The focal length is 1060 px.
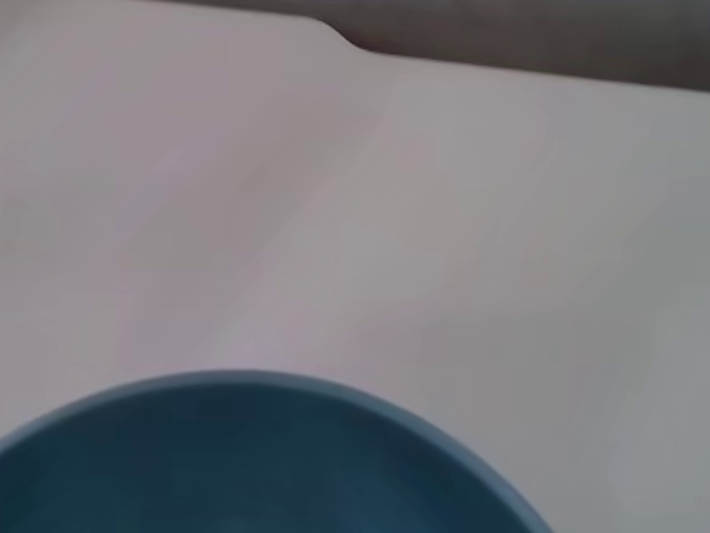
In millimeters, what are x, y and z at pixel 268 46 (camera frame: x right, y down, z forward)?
(-51, -129, 620)

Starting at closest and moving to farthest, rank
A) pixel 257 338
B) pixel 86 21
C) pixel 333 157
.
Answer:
pixel 257 338 < pixel 333 157 < pixel 86 21

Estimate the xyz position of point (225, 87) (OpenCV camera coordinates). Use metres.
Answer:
(-0.073, -0.101, 0.598)

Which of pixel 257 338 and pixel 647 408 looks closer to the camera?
pixel 647 408

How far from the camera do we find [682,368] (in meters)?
0.385

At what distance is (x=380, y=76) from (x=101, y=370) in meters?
0.224

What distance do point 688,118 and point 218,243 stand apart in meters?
0.224

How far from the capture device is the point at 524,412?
0.386 m

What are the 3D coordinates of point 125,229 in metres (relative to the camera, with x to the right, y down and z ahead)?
(-0.112, -0.018, 0.521)

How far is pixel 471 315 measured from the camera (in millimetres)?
427

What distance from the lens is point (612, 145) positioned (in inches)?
19.12

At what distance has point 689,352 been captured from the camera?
1.278ft

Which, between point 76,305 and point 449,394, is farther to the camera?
point 76,305

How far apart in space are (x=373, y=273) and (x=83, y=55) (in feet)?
0.995

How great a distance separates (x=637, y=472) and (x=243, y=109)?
30.9 centimetres

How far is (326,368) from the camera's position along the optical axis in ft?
1.388

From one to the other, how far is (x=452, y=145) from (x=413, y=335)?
124 millimetres

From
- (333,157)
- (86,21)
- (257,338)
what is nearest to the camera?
(257,338)

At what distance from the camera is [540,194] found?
0.472m

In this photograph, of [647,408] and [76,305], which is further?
[76,305]

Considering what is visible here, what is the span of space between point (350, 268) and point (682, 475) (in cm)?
16.9

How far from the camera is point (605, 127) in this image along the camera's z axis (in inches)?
19.54

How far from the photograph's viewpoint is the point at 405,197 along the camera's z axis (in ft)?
1.609
